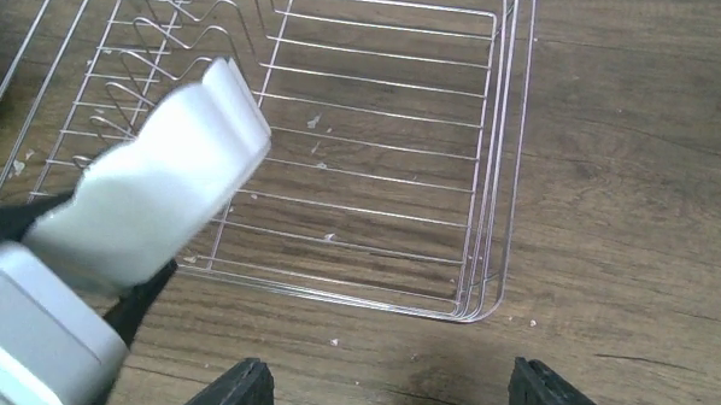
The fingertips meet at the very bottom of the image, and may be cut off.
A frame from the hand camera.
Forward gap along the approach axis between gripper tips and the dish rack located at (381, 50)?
Roughly 40.8 cm.

